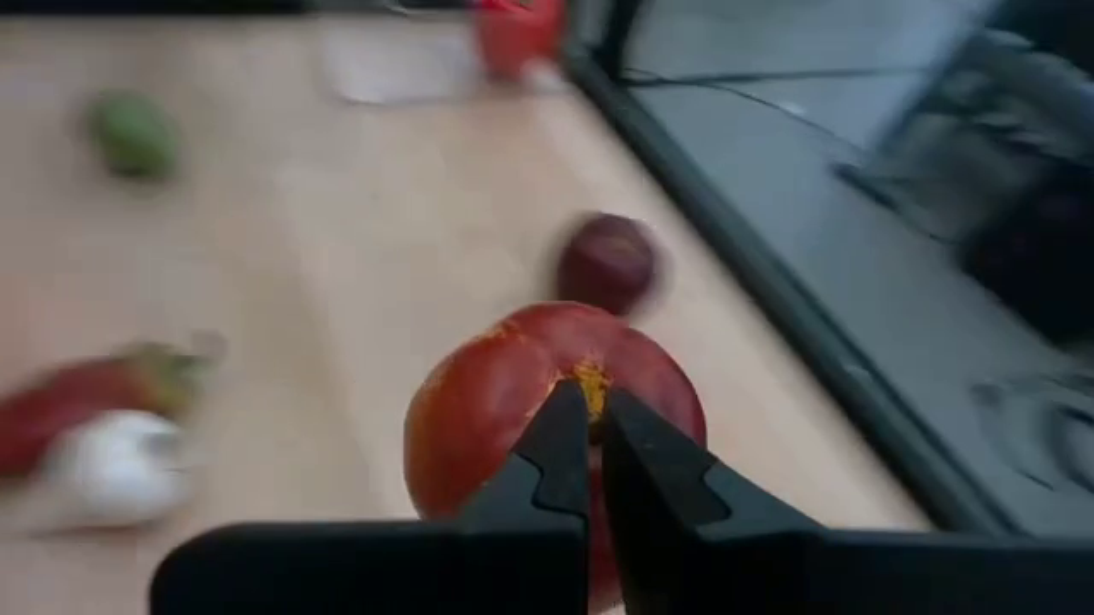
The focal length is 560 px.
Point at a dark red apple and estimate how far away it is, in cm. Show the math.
Position in the image: (605, 274)
Edge pixels: (562, 249), (656, 276)
Apparent size = √((656 - 562)² + (276 - 249)²) = 98 px
True size ≈ 5.7 cm
Depth = focal length × true size / apparent size = 560 × 5.7 / 98 = 32.6 cm
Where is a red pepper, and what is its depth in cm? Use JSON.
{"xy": [518, 24], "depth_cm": 48.6}
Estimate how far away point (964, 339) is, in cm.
182.4
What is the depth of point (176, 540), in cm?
25.2
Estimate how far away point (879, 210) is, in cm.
219.4
